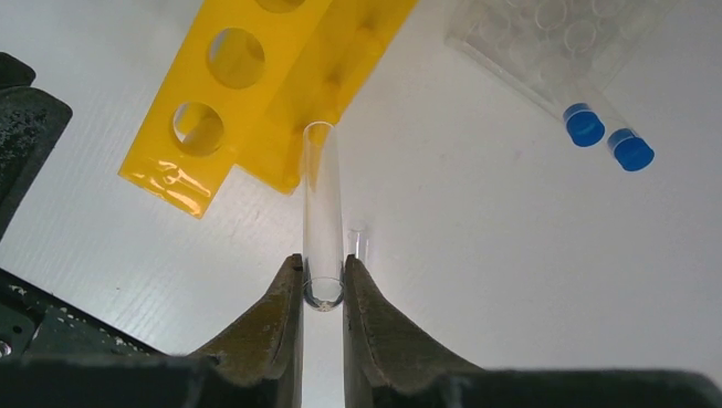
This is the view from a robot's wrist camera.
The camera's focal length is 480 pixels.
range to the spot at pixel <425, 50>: 26 centimeters
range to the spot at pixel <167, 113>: 18 centimeters
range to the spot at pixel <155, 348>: 33 centimeters
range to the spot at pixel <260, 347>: 8 centimeters
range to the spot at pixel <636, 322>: 35 centimeters
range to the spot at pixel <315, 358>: 34 centimeters
